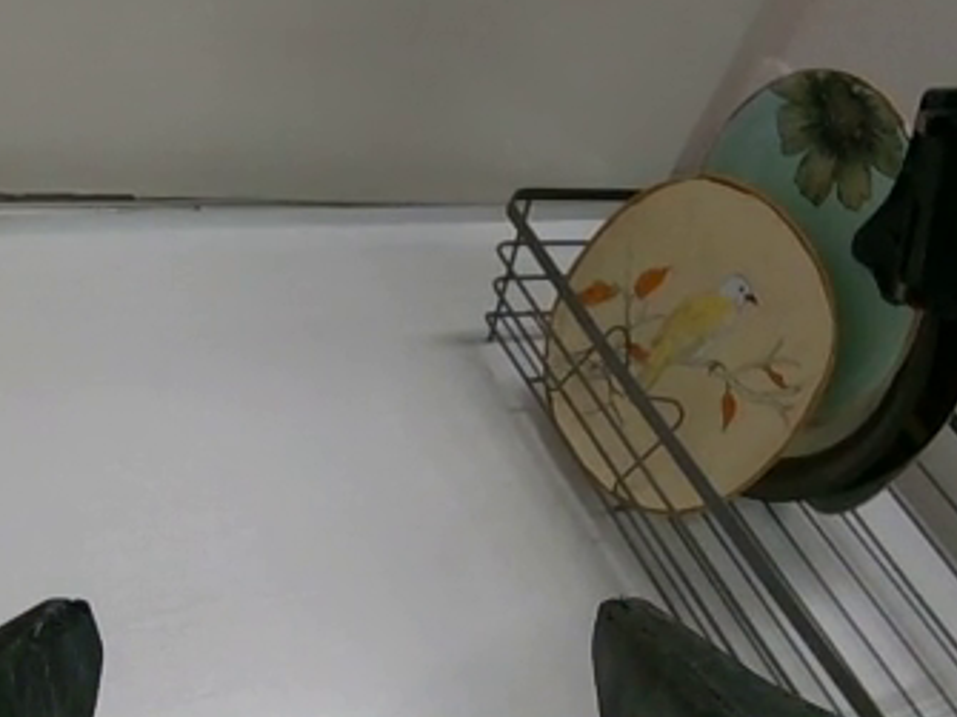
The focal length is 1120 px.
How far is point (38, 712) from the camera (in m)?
0.12
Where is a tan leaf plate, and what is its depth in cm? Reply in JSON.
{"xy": [704, 287], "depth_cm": 65.2}
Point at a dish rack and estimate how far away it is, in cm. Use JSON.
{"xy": [927, 609], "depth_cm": 75.9}
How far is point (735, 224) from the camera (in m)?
0.63
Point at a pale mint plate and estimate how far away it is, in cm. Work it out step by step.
Pixel: (818, 138)
Edge pixels: (785, 78), (876, 403)
Size in pixels = sqrt((876 - 785)^2 + (403 - 78)^2) = 337 px
Physical size ≈ 18.8 cm
Distance from the camera = focal length * physical size / size in pixels = 1120 * 18.8 / 337 = 62.5 cm
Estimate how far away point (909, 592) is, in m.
0.77
